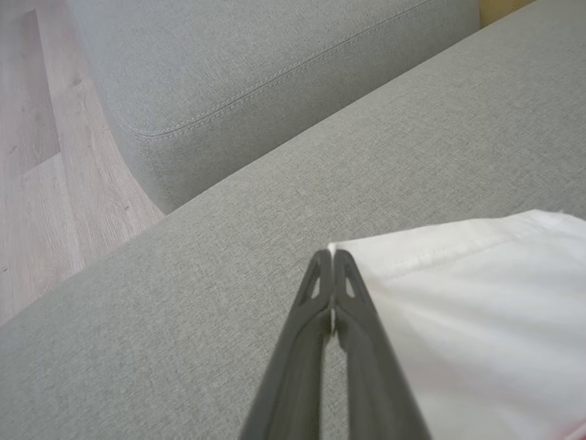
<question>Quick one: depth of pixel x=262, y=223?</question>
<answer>22.2 centimeters</answer>
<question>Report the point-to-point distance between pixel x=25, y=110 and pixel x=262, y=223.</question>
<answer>136.8 centimeters</answer>
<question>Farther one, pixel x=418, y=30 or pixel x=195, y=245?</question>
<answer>pixel x=418, y=30</answer>
